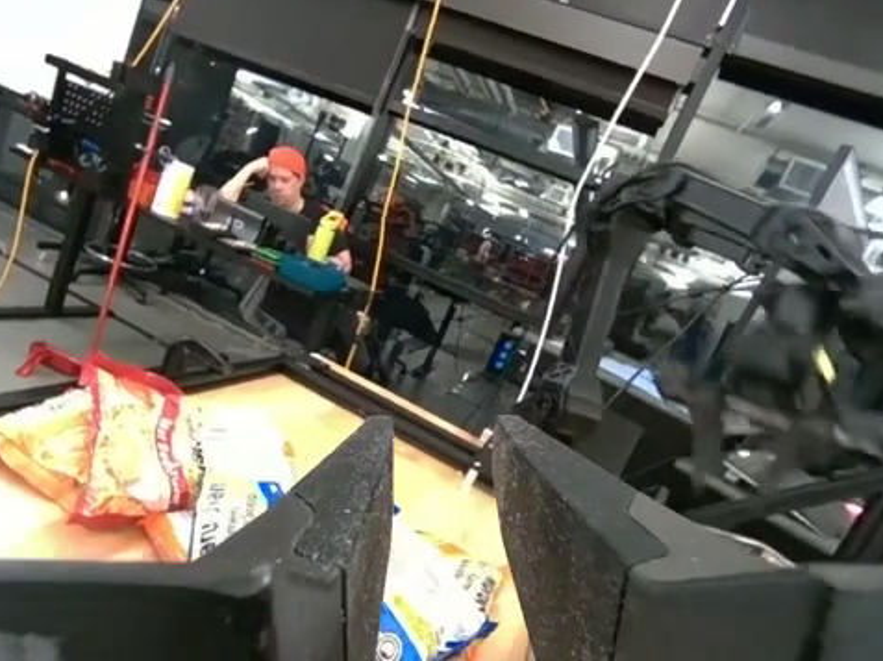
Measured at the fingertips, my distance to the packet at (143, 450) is 371 millimeters.
